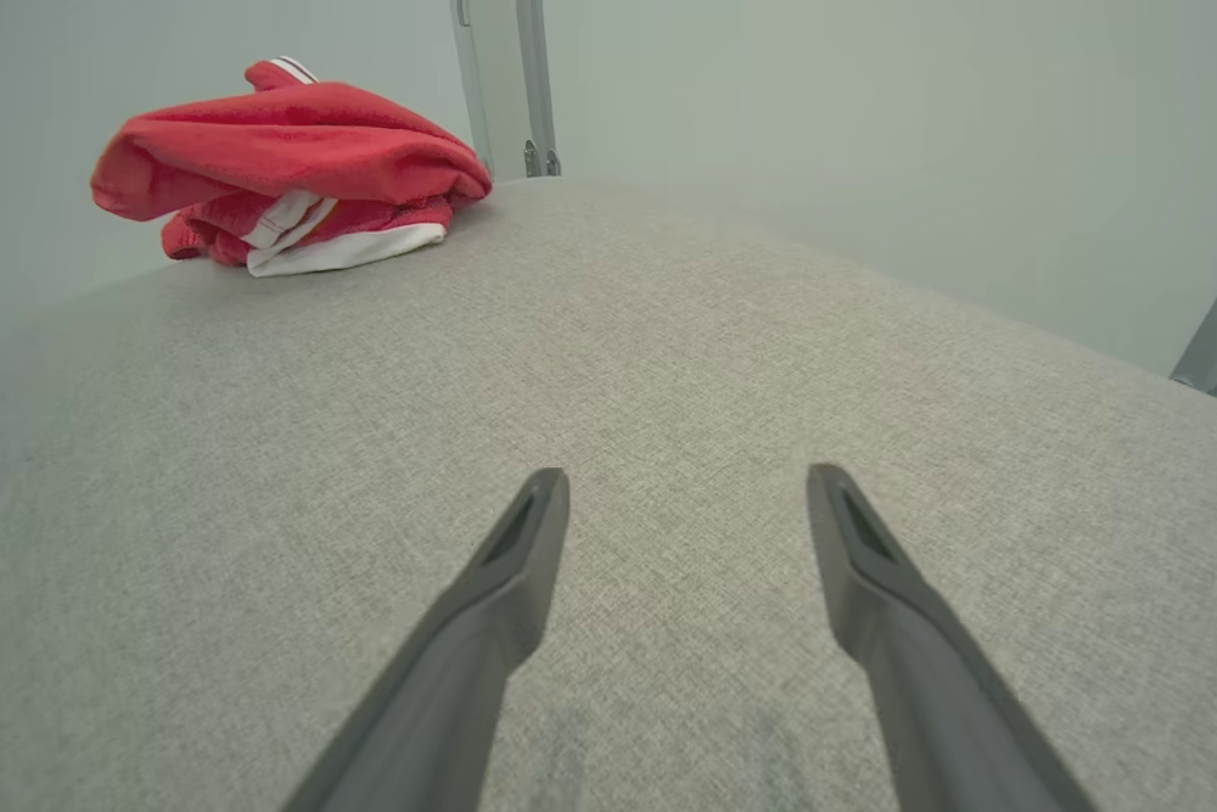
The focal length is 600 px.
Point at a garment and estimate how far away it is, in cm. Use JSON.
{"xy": [313, 180], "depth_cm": 31.0}
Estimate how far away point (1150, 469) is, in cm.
21.8
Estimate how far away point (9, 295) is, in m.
0.670
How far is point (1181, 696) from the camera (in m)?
0.149
